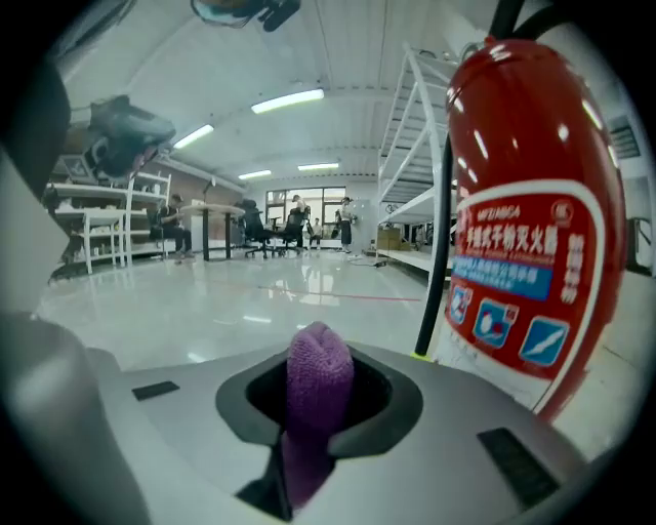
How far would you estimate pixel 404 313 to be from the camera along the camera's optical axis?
0.567 meters

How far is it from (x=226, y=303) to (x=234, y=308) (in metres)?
0.081

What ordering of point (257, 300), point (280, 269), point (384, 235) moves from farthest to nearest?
point (384, 235), point (280, 269), point (257, 300)

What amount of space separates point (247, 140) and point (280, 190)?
87.79 inches

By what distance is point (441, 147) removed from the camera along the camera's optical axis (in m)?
0.793

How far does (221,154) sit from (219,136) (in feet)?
2.950

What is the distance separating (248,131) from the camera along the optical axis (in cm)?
271.6

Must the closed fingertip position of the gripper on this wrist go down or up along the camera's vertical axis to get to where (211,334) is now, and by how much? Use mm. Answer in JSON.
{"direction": "down", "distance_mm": 153}

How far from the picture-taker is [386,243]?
242.4cm

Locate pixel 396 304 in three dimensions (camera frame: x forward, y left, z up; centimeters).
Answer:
(66.7, -32.8, -18.1)

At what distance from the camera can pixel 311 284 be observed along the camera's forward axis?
970 mm

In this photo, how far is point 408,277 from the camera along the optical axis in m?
1.228

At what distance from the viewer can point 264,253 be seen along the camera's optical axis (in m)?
2.479

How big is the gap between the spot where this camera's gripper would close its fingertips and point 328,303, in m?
0.588

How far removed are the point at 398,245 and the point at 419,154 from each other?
5.241 ft

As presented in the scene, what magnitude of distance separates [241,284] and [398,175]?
169.7cm

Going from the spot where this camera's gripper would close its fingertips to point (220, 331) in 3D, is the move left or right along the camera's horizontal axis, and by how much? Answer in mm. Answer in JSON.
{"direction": "left", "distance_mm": 309}

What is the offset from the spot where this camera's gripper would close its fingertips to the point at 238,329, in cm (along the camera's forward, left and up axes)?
(31.6, 26.2, -14.7)

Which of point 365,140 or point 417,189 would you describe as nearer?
point 417,189

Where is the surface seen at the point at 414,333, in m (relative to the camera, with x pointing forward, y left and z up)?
(0.418, -0.277, -0.214)

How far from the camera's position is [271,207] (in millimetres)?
5349

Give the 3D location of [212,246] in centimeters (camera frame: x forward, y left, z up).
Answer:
(488.1, 407.9, 66.6)

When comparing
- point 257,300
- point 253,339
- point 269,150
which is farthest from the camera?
point 269,150

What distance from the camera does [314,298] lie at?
72.4cm

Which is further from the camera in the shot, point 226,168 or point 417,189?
point 226,168

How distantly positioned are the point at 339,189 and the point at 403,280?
16.457ft

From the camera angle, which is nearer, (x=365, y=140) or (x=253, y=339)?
(x=253, y=339)
